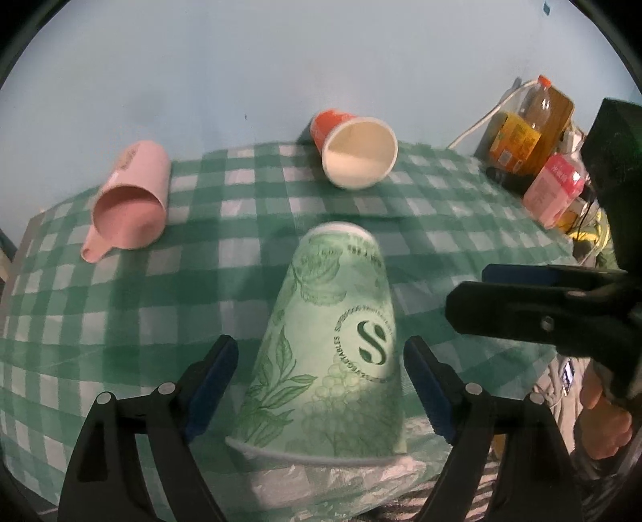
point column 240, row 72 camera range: 8 inches
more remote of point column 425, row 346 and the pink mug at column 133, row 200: the pink mug at column 133, row 200
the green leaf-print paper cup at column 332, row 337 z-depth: 4 inches
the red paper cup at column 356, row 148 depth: 11 inches
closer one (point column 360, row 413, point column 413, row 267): point column 360, row 413
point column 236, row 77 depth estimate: 8 inches
